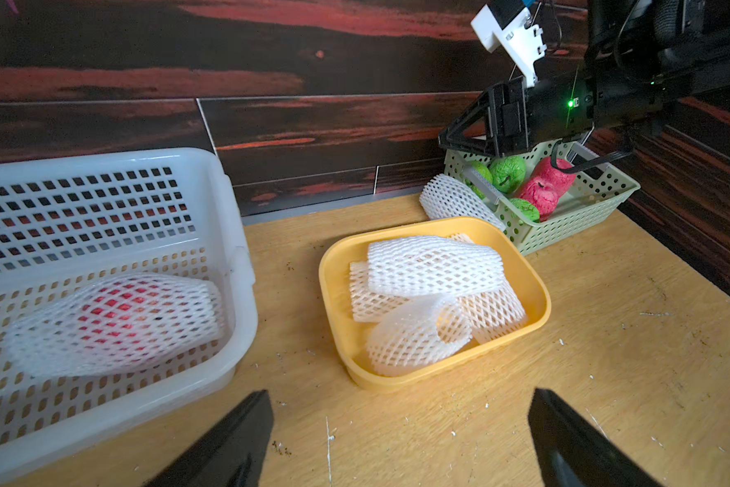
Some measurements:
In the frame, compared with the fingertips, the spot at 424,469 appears lower.
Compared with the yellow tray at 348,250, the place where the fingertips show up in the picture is lower.
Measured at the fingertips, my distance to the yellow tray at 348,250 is 23.6 cm.
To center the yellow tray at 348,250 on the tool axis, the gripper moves 5.3 cm to the left and 5.9 cm down.
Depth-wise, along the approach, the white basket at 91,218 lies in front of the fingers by 21.0 cm.
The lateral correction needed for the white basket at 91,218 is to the left.
